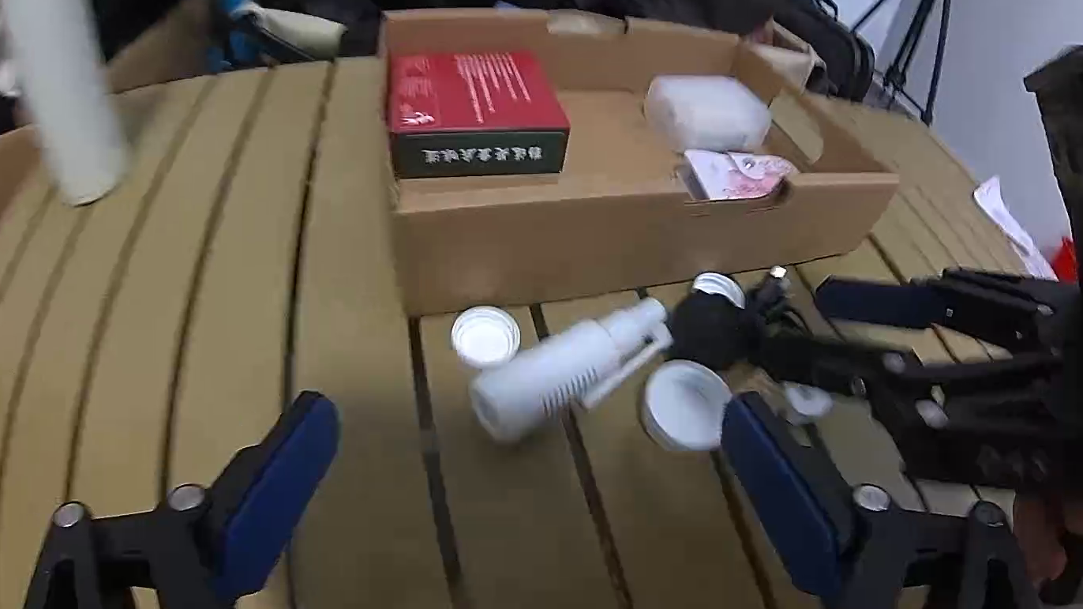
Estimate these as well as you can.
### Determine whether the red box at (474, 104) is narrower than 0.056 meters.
No.

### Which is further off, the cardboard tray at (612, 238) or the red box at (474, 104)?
The red box.

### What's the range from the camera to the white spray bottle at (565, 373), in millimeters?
About 185 millimeters.

